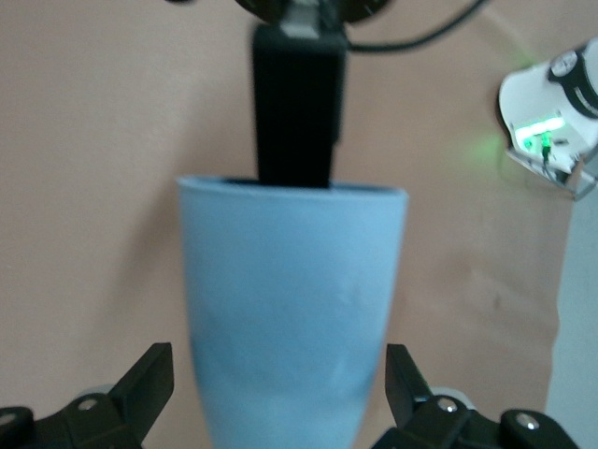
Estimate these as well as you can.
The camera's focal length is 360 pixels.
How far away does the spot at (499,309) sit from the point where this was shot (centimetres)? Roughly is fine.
62 centimetres.
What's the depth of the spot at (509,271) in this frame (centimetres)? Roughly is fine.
64 centimetres.
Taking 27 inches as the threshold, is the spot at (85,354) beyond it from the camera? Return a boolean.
False
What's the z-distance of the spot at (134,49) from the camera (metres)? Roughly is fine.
0.44 metres.
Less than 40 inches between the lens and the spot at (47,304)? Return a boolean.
True
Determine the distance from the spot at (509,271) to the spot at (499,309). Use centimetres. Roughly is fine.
7 centimetres.
